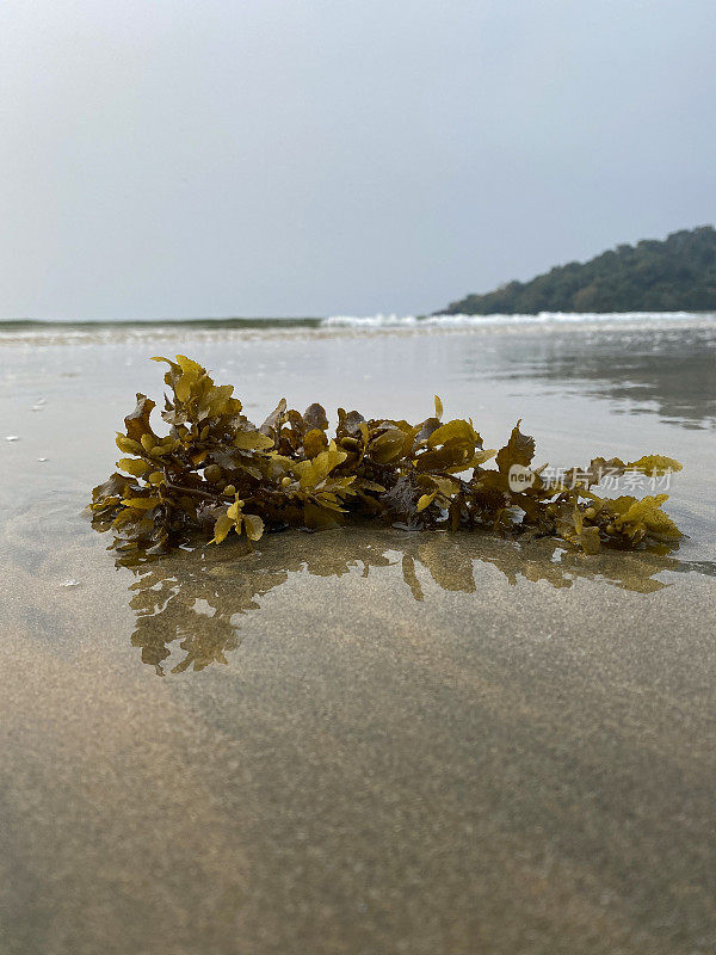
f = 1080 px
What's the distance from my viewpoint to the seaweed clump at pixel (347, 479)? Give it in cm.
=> Looks like 49.4 cm.
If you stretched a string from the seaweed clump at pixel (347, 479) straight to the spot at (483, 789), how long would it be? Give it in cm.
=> Straight line: 21.3 cm.
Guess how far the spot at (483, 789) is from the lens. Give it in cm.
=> Depth: 30.4 cm.
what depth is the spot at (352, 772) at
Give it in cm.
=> Roughly 31.0 cm.
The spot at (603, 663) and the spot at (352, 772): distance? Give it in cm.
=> Estimated: 9.9 cm.
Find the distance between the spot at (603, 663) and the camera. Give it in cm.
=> Its depth is about 36.0 cm.
